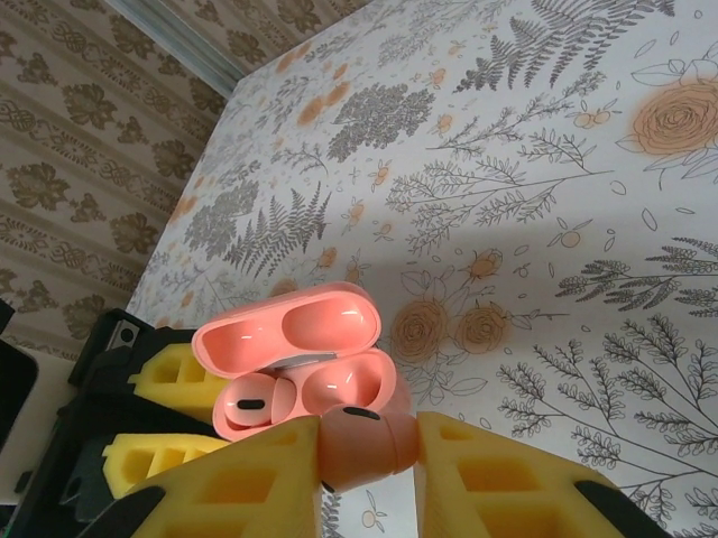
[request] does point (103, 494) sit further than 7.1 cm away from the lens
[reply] Yes
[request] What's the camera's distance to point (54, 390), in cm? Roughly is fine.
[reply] Depth: 16 cm.
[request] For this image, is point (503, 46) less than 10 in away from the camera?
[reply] No
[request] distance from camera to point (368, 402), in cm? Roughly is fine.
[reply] 13 cm.
